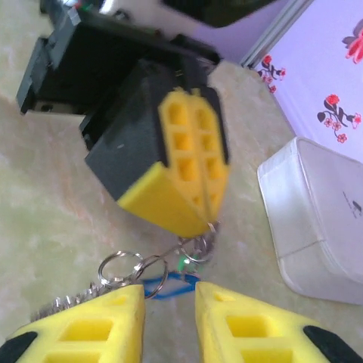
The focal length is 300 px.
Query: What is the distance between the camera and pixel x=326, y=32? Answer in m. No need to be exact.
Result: 0.71 m
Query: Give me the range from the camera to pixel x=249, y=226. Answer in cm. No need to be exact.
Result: 48 cm
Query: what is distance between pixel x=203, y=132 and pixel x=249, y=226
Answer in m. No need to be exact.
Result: 0.36 m
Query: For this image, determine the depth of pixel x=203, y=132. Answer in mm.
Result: 141 mm
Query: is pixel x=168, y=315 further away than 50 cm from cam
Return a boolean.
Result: False
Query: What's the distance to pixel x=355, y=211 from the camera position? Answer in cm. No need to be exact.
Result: 49 cm
